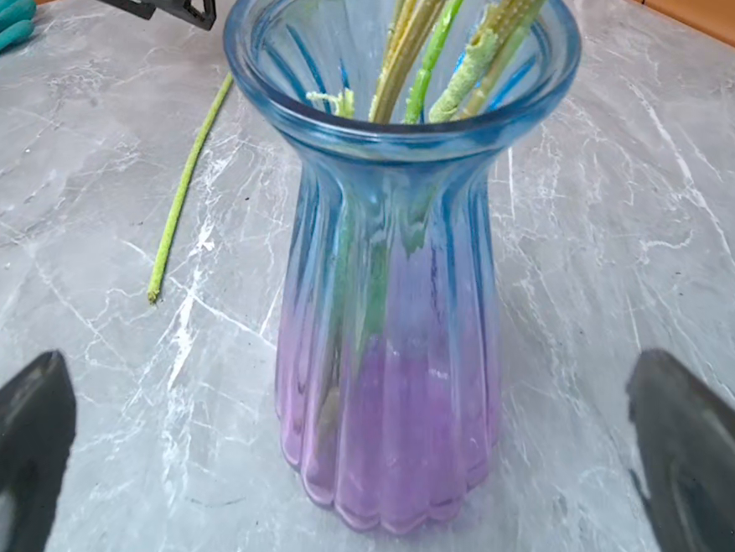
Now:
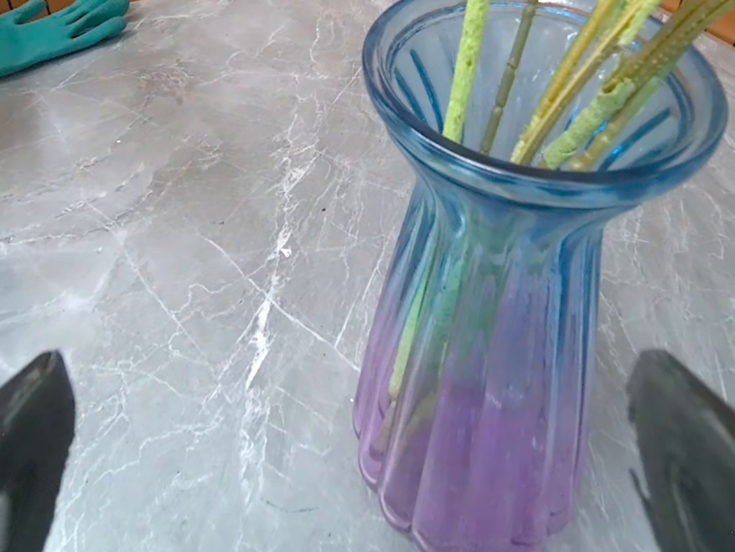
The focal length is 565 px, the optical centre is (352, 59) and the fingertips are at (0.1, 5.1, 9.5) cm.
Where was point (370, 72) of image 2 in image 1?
[232, 47]
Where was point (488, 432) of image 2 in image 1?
[396, 396]
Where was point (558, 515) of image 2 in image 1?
[477, 468]
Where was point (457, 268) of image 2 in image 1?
[343, 236]
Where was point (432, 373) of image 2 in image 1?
[336, 345]
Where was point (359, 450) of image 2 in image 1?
[282, 433]
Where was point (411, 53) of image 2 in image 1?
[286, 26]
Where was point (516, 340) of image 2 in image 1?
[410, 298]
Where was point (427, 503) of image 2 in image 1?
[347, 476]
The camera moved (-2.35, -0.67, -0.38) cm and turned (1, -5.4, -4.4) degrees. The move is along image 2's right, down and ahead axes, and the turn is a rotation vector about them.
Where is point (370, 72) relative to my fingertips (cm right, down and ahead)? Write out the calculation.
Match in image 1: (232, 47)
Lens distortion: small
Corrected for the turn = (232, 47) rotated by (-1, 5.4, 4.4) degrees = (288, 50)
Disparity in x = 288 − 370 = -82 px
Pixels from centre = 288 − 352 = -64 px
Depth = (focal length × move right − pixels from centre × move ahead) / disparity = (565 × (-2.35) − (-64) × (-0.38)) / (-82) = (-1327.75 − 24.32) / (-82) = -1352.07 / (-82) = 16.5 cm
Right of the camera = (x − centre x) × depth / focal length = (370 − 352) × 16.5 / 565 = 0.5 cm
Down from the camera = (y − centre y) × depth / focal length = (72 − 59) × 16.5 / 565 = 0.4 cm
Offset = (right, down, depth) − fingertips = (0.5, 0.4, 16.5) − (0.1, 5.1, 9.5) = (0.4, -4.7, 7.0) cm
Between the fingers? no
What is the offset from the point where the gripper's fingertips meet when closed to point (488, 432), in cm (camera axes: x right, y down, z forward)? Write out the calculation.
Match in image 1: (396, 396)
Lens distortion: small
Corrected for the turn = (396, 396) rotated by (-1, 5.4, 4.4) degrees = (424, 417)
Disparity in x = 424 − 488 = -64 px
Pixels from centre = 424 − 352 = 72 px
Depth = (focal length × move right − pixels from centre × move ahead) / disparity = (565 × (-2.35) − 72 × (-0.38)) / (-64) = (-1327.75 − (-27.36)) / (-64) = -1300.39 / (-64) = 20.3 cm
Right of the camera ≈ 4.9 cm
Down from the camera ≈ 12.5 cm
Offset = (right, down, depth) − fingertips = (4.9, 12.5, 20.3) − (0.1, 5.1, 9.5) = (4.8, 7.4, 10.8) cm
Between the fingers? no
